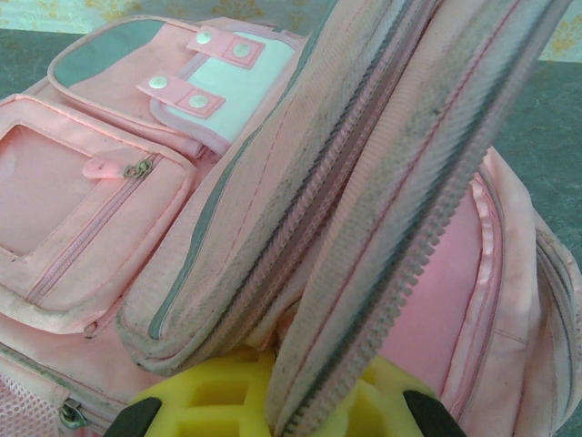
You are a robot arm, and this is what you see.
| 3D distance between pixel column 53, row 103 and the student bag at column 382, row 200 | 26.4 cm |
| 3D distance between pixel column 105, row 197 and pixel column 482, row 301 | 25.2 cm |
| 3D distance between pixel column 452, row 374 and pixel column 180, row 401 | 20.6 cm |
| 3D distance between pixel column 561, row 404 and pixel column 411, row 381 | 20.0 cm |
